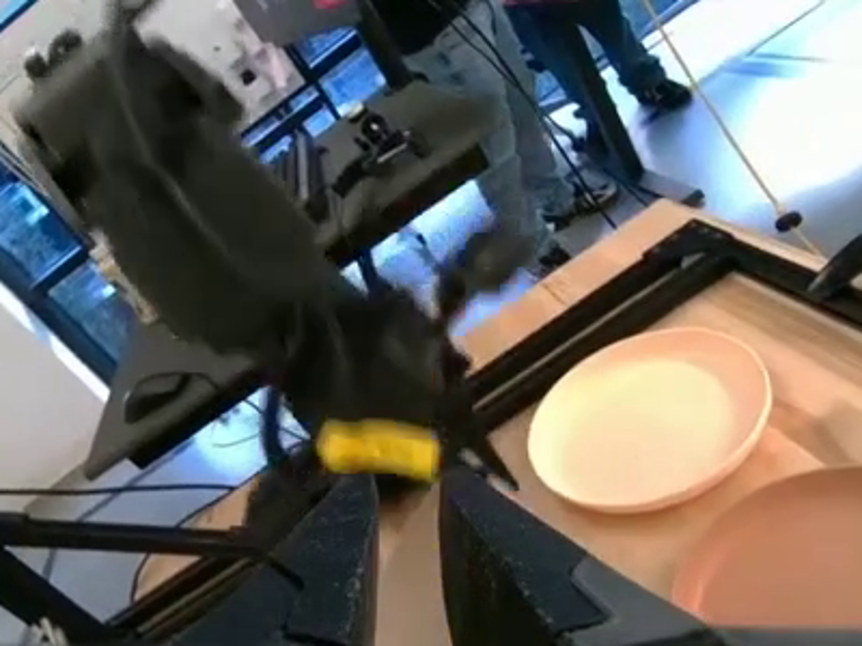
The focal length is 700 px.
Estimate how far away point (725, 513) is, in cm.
44.6
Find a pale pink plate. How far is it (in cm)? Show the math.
Location: (651, 418)
Edge pixels: (534, 463), (769, 378)
Size in the image = √((769 - 534)² + (463 - 378)²) = 250 px
Physical size ≈ 18.3 cm
Distance from the camera = focal length · physical size / size in the image = 700 · 18.3 / 250 = 51.2 cm
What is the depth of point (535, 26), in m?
2.458
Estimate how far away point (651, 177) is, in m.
2.576
